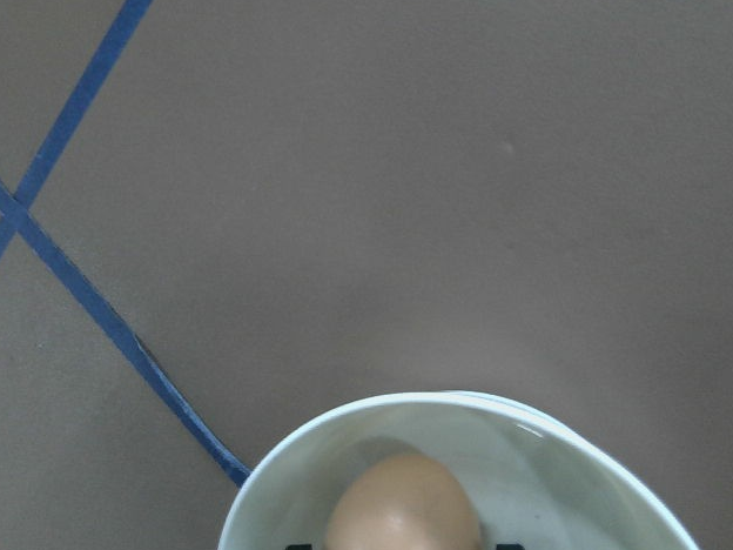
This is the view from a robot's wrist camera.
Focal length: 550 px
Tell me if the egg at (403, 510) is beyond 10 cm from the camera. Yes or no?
yes
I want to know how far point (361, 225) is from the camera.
17.6 cm
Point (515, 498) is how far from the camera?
16.1 cm
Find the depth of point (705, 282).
14.5 cm
